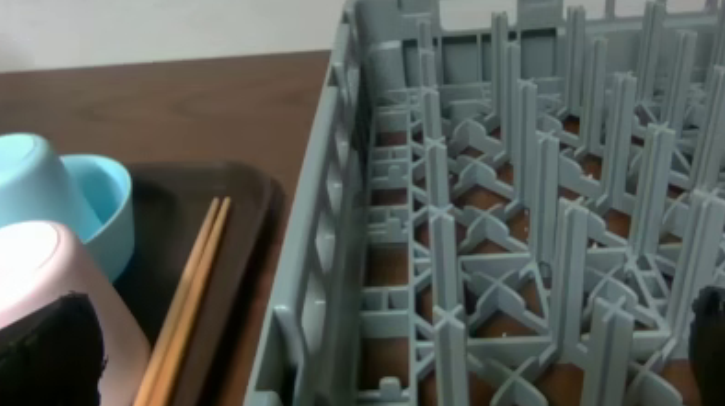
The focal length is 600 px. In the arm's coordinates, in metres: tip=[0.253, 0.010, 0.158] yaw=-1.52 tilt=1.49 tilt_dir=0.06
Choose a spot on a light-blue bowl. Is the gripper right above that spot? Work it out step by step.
Light-blue bowl: pixel (100, 175)
Going straight down, the gripper lands: below the picture
Gap right in the picture: about -0.194 m
Gap up in the picture: about 0.243 m
Picture right, in the arm's axes = (cos(yaw), sin(yaw)) = (cos(-1.52), sin(-1.52)) = (0.051, -0.999)
Picture up, in the arm's axes = (-sin(yaw), cos(yaw)) = (0.999, 0.051)
Move = gap right * picture right + gap up * picture up = -0.194 * (0.051, -0.999) + 0.243 * (0.999, 0.051) = (0.233, 0.206) m
Target = tip + move = (0.253, 0.010) + (0.233, 0.206) = (0.486, 0.216) m
Length of the move = sqrt(0.233^2 + 0.206^2) = 0.311 m
Lined up (within 0.02 m)? 0.311 >= 0.02, so no
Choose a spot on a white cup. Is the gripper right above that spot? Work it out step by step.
White cup: pixel (26, 265)
Going straight down, the gripper lands: below the picture
Gap right in the picture: about -0.156 m
Gap up in the picture: about 0.117 m
Picture right, in the arm's axes = (cos(yaw), sin(yaw)) = (cos(-1.52), sin(-1.52)) = (0.051, -0.999)
Picture up, in the arm's axes = (-sin(yaw), cos(yaw)) = (0.999, 0.051)
Move = gap right * picture right + gap up * picture up = -0.156 * (0.051, -0.999) + 0.117 * (0.999, 0.051) = (0.109, 0.162) m
Target = tip + move = (0.253, 0.010) + (0.109, 0.162) = (0.362, 0.172) m
Length of the move = sqrt(0.109^2 + 0.162^2) = 0.195 m
Lined up (within 0.02 m)? 0.195 >= 0.02, so no
